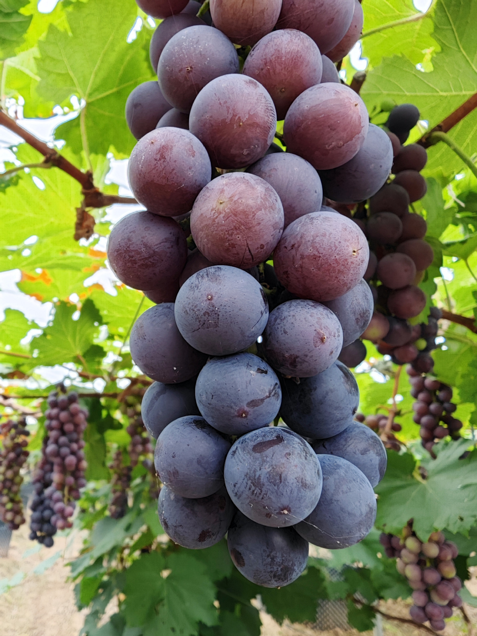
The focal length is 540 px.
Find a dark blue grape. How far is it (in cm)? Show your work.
Position in the image: (273, 477)
Opposite edges: (244, 435), (303, 518)
Apparent size = √((303 − 244)² + (518 − 435)²) = 102 px
Physical size ≈ 2.5 cm
Distance from the camera = focal length × physical size ÷ apparent size = 540 × 2.5 ÷ 102 = 13.2 cm
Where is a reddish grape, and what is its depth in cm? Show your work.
Position in the image: (320, 256)
Opposite edges: (276, 273), (365, 240)
Apparent size = √((365 − 276)² + (273 − 240)²) = 95 px
Physical size ≈ 2.6 cm
Distance from the camera = focal length × physical size ÷ apparent size = 540 × 2.6 ÷ 95 = 14.8 cm
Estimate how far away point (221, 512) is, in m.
0.150
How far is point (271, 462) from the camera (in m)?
0.134
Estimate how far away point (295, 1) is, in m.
0.172
